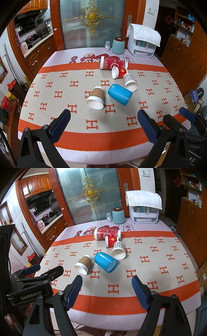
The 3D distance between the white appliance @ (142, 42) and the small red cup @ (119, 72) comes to 45.0 centimeters.
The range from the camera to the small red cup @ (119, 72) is 43.0 centimeters.
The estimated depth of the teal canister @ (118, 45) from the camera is 60.6 centimeters.
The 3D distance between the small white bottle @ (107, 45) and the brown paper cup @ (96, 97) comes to 56.5 centimeters.
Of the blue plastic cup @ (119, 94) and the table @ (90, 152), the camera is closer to the table.
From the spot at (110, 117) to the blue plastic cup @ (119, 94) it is 10.8 centimeters.
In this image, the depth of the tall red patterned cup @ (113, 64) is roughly 46.7 centimeters.
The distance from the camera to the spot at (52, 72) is 49.7 centimeters.
